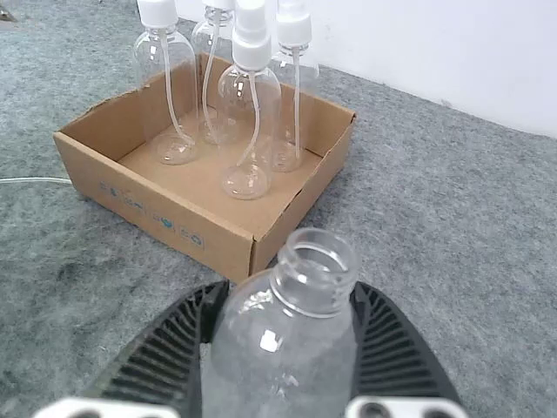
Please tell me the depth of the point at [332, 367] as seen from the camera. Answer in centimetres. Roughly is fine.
11
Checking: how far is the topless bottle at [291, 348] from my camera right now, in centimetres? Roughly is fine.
11
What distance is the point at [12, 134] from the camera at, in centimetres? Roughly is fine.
33
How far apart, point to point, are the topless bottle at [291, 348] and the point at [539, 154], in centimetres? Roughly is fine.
39
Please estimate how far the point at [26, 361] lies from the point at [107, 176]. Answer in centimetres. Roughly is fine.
11
